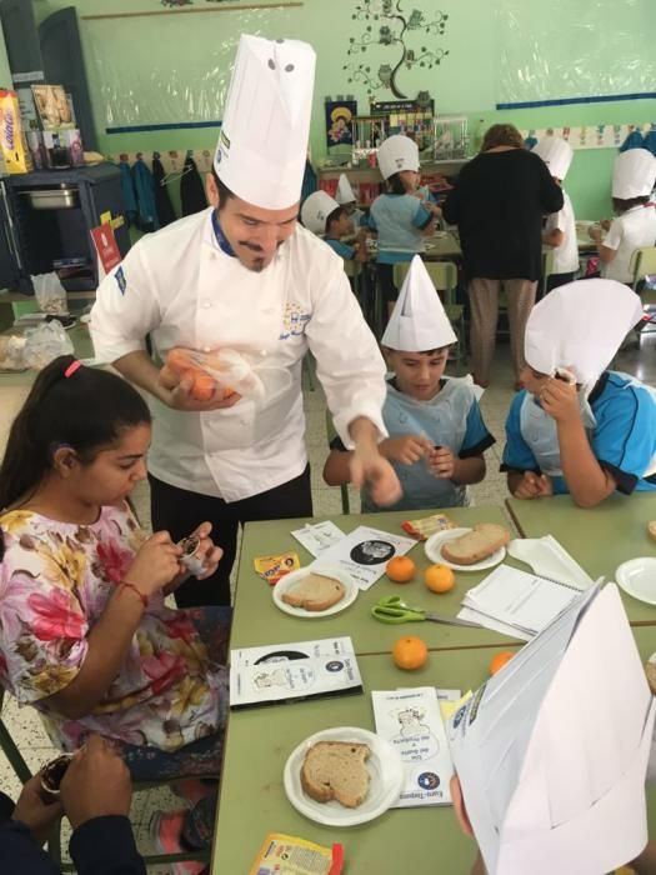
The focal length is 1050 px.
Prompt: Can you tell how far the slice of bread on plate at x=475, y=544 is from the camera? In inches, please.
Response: 77.1 inches

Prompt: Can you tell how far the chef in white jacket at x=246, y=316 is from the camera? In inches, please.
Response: 80.5 inches

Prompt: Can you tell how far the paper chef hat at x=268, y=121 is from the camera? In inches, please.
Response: 74.5 inches

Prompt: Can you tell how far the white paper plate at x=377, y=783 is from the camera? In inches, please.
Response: 59.4 inches

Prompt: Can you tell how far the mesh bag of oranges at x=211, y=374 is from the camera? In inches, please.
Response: 77.9 inches

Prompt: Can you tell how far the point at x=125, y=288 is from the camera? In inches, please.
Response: 79.5 inches

